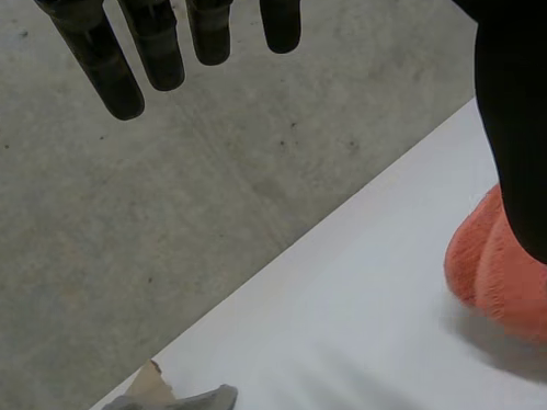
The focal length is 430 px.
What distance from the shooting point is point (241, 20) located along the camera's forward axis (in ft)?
2.380

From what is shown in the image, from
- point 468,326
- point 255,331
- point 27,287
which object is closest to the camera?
point 468,326

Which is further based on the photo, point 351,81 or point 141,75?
point 351,81

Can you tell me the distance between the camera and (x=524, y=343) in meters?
0.258

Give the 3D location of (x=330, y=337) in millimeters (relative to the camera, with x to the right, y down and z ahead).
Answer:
(54, 124, 400)

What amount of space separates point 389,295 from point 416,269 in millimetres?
39

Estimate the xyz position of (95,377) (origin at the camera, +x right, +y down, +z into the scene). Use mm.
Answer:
(-268, 262, 655)

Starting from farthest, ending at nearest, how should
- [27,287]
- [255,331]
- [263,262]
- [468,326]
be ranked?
[263,262], [27,287], [255,331], [468,326]

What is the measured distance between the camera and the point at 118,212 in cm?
66.6

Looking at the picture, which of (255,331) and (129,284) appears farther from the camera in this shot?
(129,284)

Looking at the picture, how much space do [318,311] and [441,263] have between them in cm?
14.1

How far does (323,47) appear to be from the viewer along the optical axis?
2.534 feet

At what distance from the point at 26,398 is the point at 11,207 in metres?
0.276

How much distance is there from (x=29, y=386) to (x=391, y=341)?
1.818ft

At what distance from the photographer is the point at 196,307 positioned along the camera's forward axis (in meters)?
0.702

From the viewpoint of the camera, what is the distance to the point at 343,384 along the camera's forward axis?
1.085ft

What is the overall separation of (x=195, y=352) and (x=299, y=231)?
27.9 centimetres

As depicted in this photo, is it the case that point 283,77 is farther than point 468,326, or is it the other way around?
point 283,77

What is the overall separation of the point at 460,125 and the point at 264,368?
0.565 m

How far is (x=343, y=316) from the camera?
16.52 inches

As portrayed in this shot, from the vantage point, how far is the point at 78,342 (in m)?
0.648

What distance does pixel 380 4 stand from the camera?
0.810 meters

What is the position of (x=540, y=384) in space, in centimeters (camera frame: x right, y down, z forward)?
(14.9, 10.0, 22.8)
